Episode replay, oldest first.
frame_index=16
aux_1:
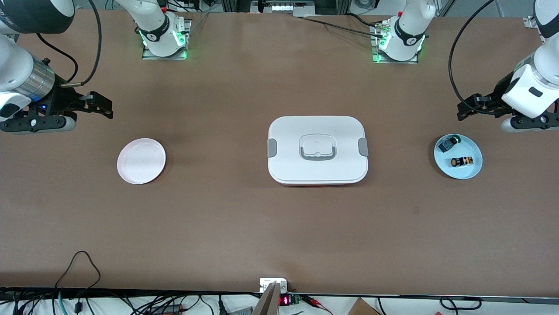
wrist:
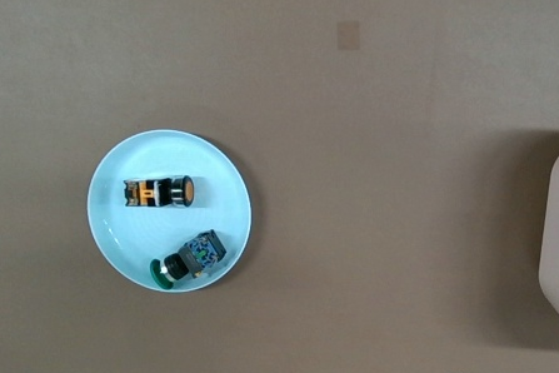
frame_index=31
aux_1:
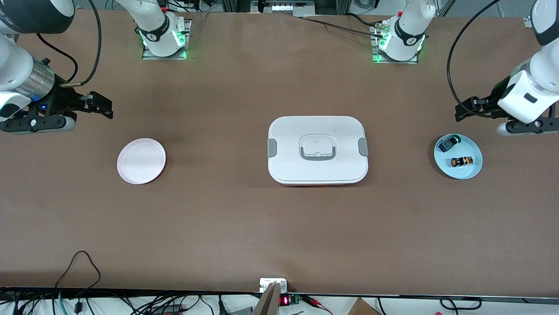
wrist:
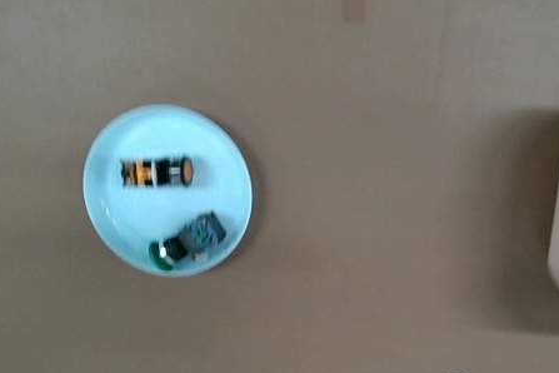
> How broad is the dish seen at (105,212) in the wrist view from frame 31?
19.0 centimetres
